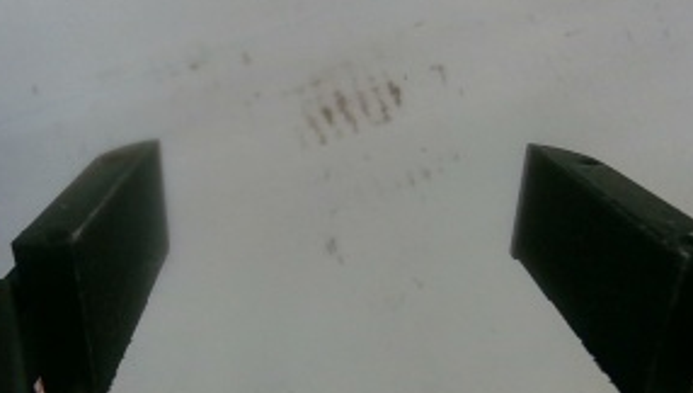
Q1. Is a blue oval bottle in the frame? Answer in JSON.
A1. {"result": false}

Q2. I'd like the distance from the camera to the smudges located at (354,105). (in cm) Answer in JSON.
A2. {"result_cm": 32.6}

